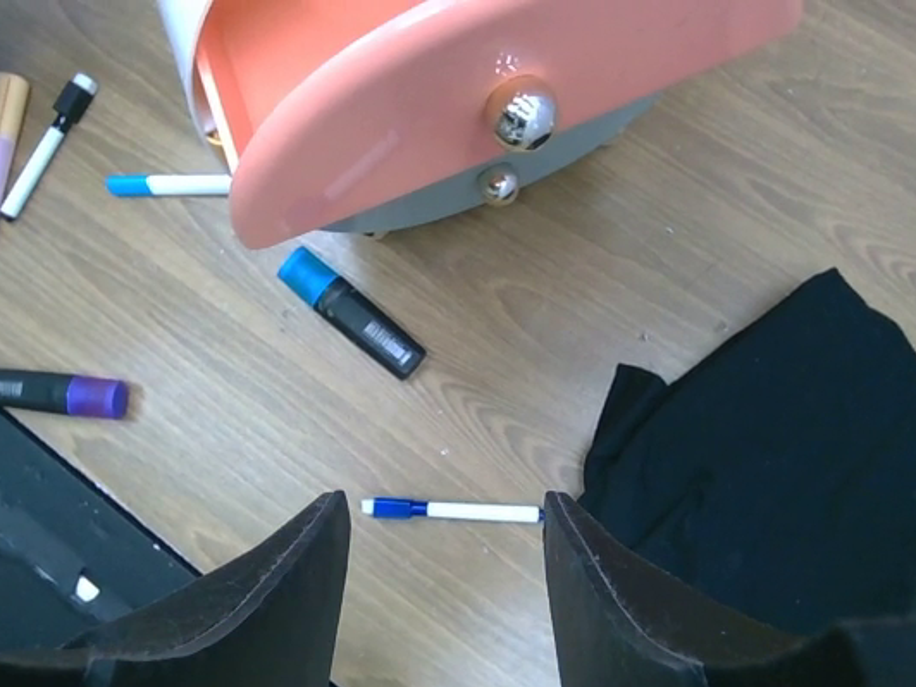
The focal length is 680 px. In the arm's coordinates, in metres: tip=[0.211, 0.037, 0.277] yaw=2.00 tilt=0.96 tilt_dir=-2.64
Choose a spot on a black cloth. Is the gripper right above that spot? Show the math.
Black cloth: pixel (798, 481)
Spot straight below the gripper: (508, 485)
Error right in the image ≈ 0.163 m
Error up in the image ≈ 0.000 m
Image right, in the arm's axes = (cos(yaw), sin(yaw)) = (cos(2.00), sin(2.00)) = (-0.416, 0.909)
Image up, in the arm's axes = (-sin(yaw), cos(yaw)) = (-0.909, -0.416)
Move = error right * image right + error up * image up = 0.163 * (-0.416, 0.909) + 0.000 * (-0.909, -0.416) = (-0.068, 0.148) m
Goal = tip + move = (0.211, 0.037) + (-0.068, 0.148) = (0.143, 0.185) m
Length of the move = sqrt((-0.068)^2 + 0.148^2) = 0.163 m
Lined up (within 0.02 m)? 0.163 >= 0.02, so no
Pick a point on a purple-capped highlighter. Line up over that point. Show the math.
Purple-capped highlighter: pixel (66, 395)
Spot straight below the gripper: (508, 485)
Error right in the image ≈ -0.281 m
Error up in the image ≈ 0.061 m
Image right, in the arm's axes = (cos(yaw), sin(yaw)) = (cos(2.00), sin(2.00)) = (-0.416, 0.909)
Image up, in the arm's axes = (-sin(yaw), cos(yaw)) = (-0.909, -0.416)
Move = error right * image right + error up * image up = -0.281 * (-0.416, 0.909) + 0.061 * (-0.909, -0.416) = (0.061, -0.281) m
Goal = tip + move = (0.211, 0.037) + (0.061, -0.281) = (0.272, -0.244) m
Length of the move = sqrt(0.061^2 + (-0.281)^2) = 0.288 m
Lined up before the move (within 0.02 m)? 0.288 >= 0.02, so no
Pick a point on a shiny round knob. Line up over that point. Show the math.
Shiny round knob: pixel (522, 111)
Spot straight below the gripper: (508, 485)
Error right in the image ≈ 0.018 m
Error up in the image ≈ 0.117 m
Image right, in the arm's axes = (cos(yaw), sin(yaw)) = (cos(2.00), sin(2.00)) = (-0.416, 0.909)
Image up, in the arm's axes = (-sin(yaw), cos(yaw)) = (-0.909, -0.416)
Move = error right * image right + error up * image up = 0.018 * (-0.416, 0.909) + 0.117 * (-0.909, -0.416) = (-0.114, -0.032) m
Goal = tip + move = (0.211, 0.037) + (-0.114, -0.032) = (0.097, 0.005) m
Length of the move = sqrt((-0.114)^2 + (-0.032)^2) = 0.118 m
Lined up before the move (within 0.02 m)? 0.118 >= 0.02, so no
